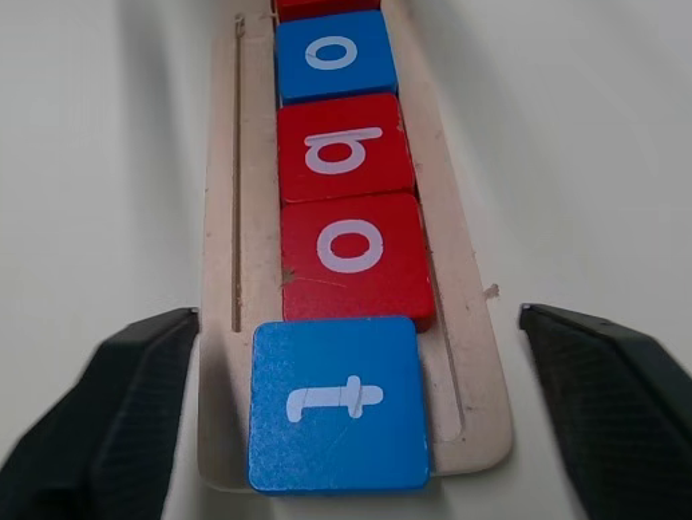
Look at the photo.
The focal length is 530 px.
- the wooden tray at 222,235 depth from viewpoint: 5.0in.
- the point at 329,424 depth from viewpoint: 3.4in.
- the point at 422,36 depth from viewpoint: 6.5in.
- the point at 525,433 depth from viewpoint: 4.1in.
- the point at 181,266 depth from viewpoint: 5.1in.
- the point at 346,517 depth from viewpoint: 3.8in.
